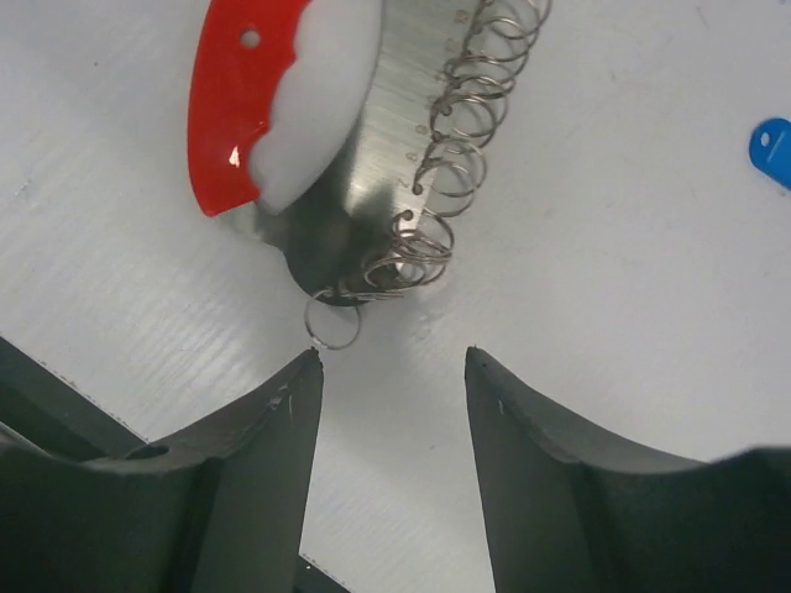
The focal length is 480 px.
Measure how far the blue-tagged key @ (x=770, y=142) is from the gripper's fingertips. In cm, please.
That's about 19 cm.

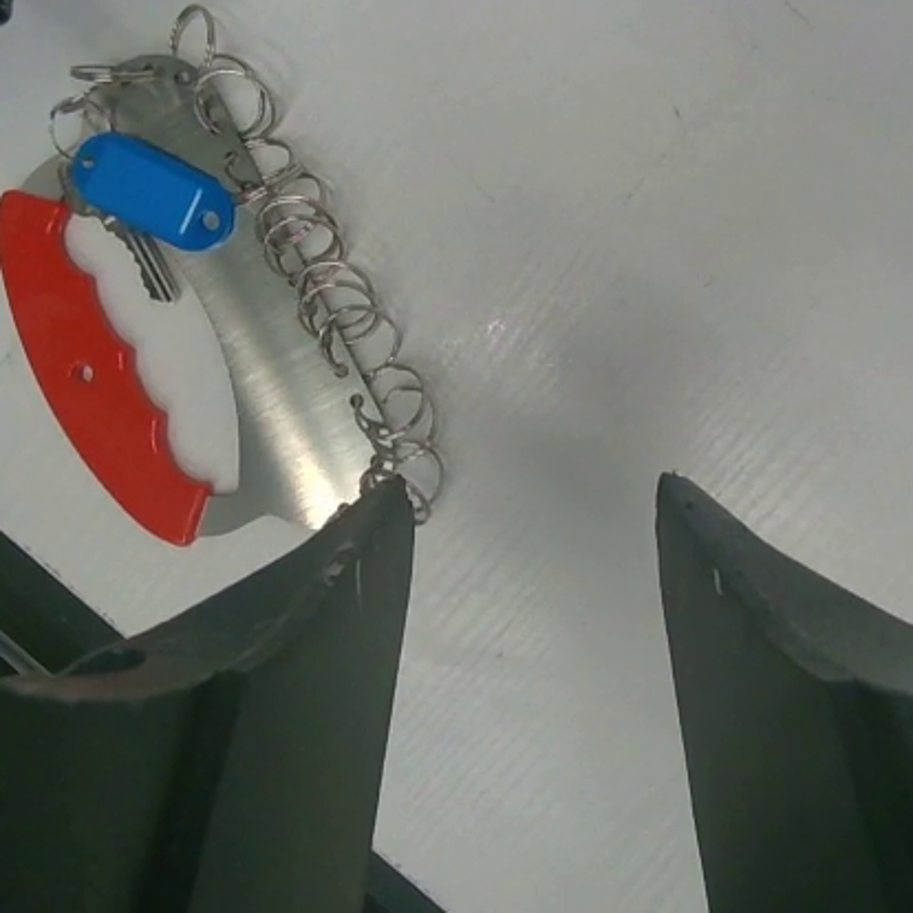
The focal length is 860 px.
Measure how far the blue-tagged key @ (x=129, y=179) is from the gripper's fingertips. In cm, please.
That's about 17 cm.

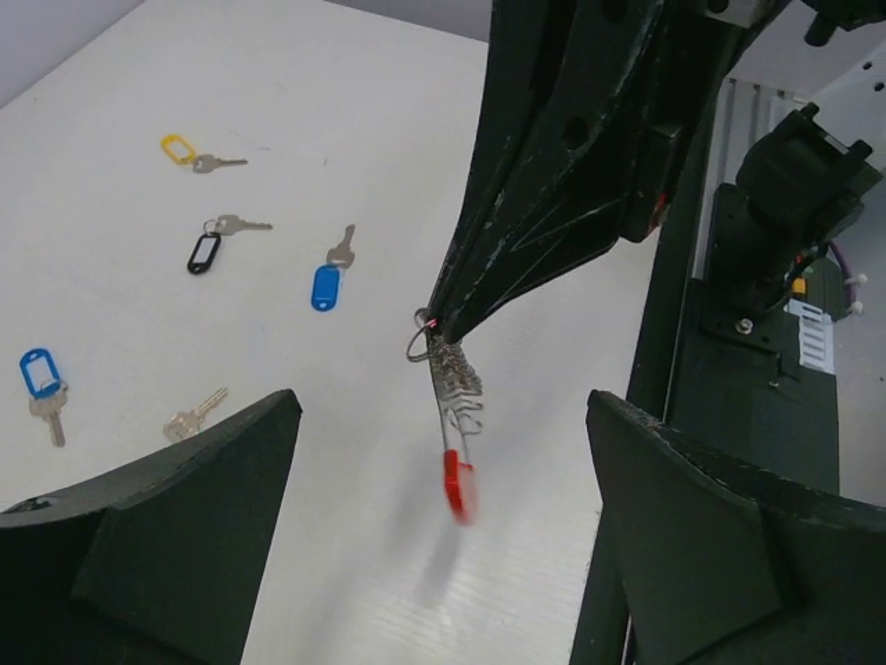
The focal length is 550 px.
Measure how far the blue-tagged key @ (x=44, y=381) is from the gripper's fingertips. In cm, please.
That's about 40 cm.

